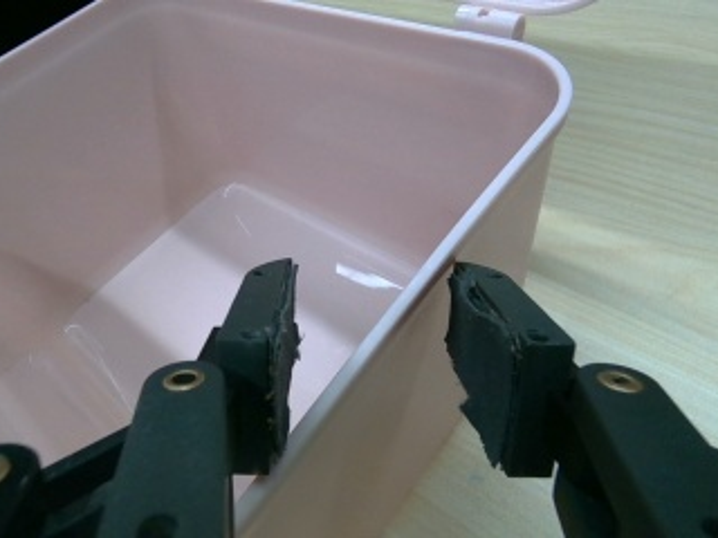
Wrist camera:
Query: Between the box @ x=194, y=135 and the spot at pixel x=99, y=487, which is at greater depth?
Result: the box @ x=194, y=135
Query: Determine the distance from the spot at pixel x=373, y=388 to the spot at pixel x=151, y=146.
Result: 23 centimeters
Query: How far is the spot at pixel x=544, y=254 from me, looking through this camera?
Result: 25 centimeters
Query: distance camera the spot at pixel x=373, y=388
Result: 9 centimeters
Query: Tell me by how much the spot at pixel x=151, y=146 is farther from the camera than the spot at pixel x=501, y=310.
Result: 18 centimeters
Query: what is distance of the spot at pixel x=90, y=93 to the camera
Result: 23 centimeters
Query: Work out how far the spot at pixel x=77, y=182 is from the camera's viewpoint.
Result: 24 centimeters
